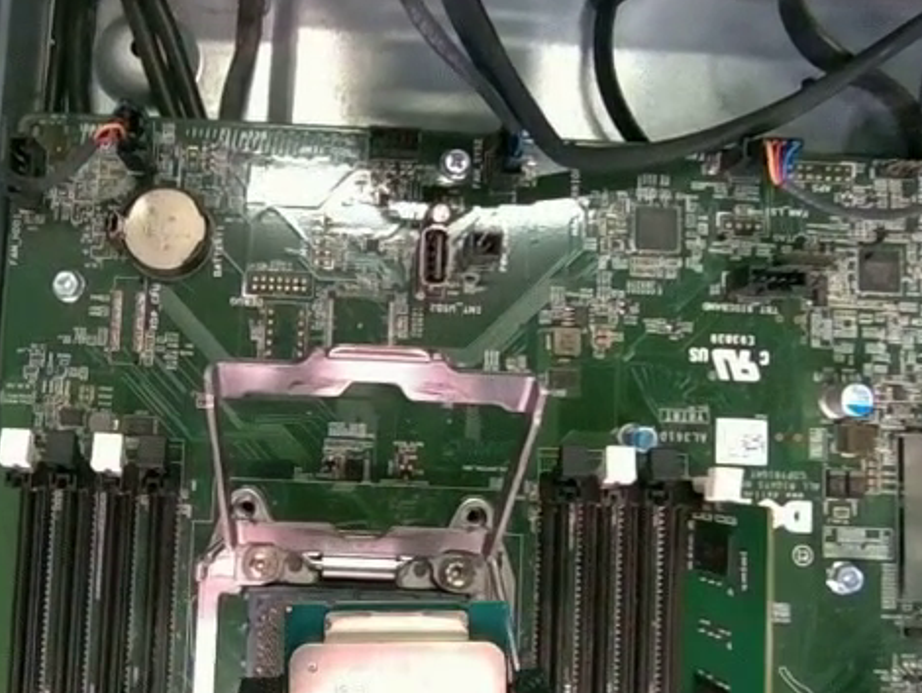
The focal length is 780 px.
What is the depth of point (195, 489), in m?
0.188
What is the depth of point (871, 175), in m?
0.199
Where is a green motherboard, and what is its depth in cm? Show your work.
Pixel: (683, 497)
Edge pixels: (0, 462), (903, 498)
Size in the image = sqrt((903 - 0)**2 + (498 - 462)**2) = 904 px
Physical size ~ 21.7 cm
Distance = focal length * physical size / size in the image = 780 * 21.7 / 904 = 18.7 cm
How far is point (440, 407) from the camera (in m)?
0.192
